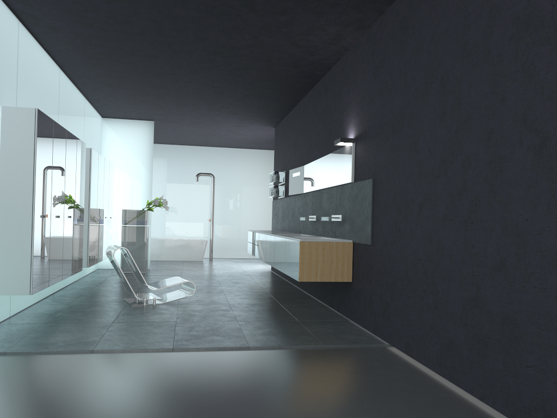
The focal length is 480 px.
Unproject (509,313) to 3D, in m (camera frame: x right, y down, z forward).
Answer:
(1.59, 0.65, 3.31)

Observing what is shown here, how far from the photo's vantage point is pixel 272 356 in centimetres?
473

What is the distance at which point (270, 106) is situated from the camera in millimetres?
10460

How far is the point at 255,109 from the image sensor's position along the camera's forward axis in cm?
1075

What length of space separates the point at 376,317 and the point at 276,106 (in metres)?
6.07

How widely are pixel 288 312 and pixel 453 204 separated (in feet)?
11.5

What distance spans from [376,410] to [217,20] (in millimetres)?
4834

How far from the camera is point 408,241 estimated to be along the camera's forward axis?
487cm

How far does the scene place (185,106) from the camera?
10.7 metres

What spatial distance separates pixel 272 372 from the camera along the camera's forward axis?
4241mm

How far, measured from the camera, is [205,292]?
28.6 feet

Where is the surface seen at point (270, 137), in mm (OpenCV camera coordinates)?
(-233, -2425, 14254)

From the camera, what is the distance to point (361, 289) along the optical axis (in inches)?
241

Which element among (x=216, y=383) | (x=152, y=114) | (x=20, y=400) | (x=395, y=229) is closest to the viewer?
(x=20, y=400)

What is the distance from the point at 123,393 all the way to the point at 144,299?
372 centimetres

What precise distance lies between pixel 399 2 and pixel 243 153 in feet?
37.9

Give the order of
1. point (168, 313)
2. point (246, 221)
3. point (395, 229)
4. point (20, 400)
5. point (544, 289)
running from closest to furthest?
point (544, 289)
point (20, 400)
point (395, 229)
point (168, 313)
point (246, 221)

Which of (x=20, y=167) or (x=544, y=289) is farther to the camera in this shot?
(x=20, y=167)

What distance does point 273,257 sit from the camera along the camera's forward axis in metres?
8.26

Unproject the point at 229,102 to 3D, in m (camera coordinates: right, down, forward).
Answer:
(-1.03, -2.46, 10.12)

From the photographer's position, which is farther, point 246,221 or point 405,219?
point 246,221

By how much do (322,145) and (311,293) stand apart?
2.61m

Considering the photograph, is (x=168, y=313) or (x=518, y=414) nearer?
(x=518, y=414)
